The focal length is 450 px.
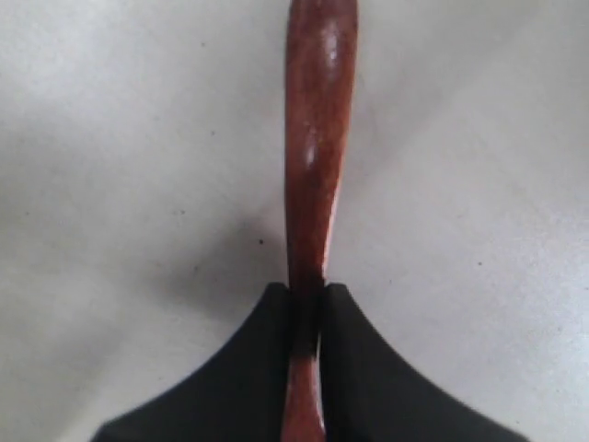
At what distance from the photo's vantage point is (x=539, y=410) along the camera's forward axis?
159mm

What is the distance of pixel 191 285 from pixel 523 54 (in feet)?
0.335

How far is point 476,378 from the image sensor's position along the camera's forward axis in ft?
0.487

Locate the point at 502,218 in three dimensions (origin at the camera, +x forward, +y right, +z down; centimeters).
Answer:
(12.8, 5.9, 0.4)

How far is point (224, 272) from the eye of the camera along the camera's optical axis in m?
0.121

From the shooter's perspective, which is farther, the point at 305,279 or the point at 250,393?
the point at 305,279

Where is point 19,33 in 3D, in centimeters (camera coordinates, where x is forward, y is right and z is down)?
(9.4, -5.6, -3.5)

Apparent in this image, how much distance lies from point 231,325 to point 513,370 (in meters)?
0.094

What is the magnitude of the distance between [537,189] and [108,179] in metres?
0.113

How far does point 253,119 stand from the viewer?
108 mm

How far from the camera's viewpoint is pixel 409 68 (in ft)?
0.358

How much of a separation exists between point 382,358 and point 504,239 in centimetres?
7.0

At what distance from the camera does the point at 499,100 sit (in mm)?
116

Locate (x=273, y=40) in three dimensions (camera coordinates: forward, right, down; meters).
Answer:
(0.102, -0.004, -0.037)

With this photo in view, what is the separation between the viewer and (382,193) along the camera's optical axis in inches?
4.71

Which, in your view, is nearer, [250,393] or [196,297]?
[250,393]

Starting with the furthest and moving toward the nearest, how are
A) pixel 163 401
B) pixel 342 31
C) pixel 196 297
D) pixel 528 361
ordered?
pixel 528 361, pixel 196 297, pixel 342 31, pixel 163 401

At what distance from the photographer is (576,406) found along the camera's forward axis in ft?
0.528

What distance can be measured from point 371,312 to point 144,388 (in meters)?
0.068

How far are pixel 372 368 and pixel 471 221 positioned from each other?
0.066m

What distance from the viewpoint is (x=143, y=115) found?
0.340 ft

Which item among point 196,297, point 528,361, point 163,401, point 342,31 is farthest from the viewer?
point 528,361

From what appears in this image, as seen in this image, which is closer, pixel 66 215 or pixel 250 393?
pixel 250 393
